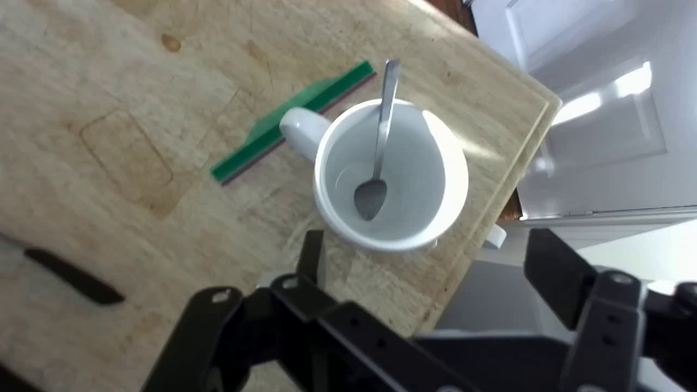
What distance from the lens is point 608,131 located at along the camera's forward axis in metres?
0.977

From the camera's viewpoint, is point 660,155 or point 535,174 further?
point 535,174

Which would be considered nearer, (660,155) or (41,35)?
(41,35)

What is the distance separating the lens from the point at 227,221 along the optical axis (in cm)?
32.4

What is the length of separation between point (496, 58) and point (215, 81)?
0.256 m

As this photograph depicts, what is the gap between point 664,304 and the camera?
0.370ft

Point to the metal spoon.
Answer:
(384, 123)

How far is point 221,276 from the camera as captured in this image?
0.320 m

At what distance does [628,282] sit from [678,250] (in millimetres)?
468

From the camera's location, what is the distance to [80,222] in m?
0.306

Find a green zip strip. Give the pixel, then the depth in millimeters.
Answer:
(266, 139), 332 millimeters

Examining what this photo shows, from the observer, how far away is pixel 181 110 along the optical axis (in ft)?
1.068

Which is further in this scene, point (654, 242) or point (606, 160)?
point (606, 160)

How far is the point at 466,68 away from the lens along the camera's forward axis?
371mm

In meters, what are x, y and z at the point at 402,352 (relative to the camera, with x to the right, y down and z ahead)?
(0.010, 0.031, 0.081)

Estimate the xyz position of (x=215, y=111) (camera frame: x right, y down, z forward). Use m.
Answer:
(-0.111, -0.072, 0.330)

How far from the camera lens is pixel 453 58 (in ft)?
1.212

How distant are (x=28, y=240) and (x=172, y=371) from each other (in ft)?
0.973

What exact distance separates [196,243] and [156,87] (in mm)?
130
